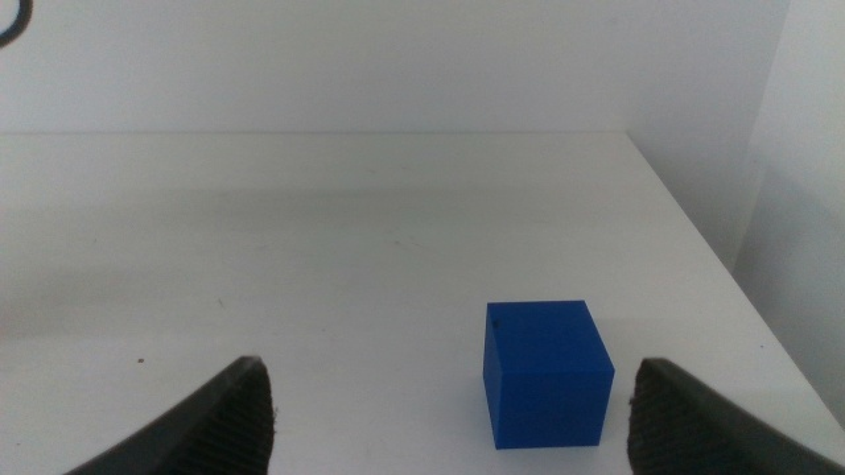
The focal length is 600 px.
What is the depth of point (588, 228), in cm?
45.9
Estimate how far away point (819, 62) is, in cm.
53.2
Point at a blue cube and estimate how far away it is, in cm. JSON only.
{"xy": [547, 360], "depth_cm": 26.1}
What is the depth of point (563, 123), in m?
0.633
